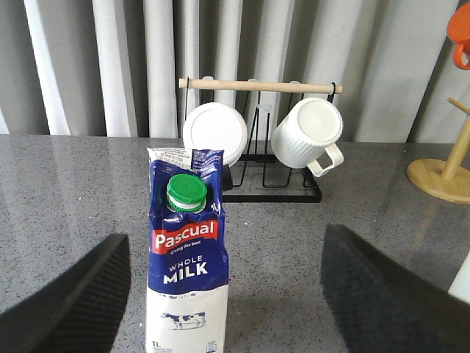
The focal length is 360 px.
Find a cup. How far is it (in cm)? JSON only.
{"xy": [311, 129], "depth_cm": 49.3}
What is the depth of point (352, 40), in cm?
64.7
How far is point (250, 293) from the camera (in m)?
0.426
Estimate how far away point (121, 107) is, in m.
0.675
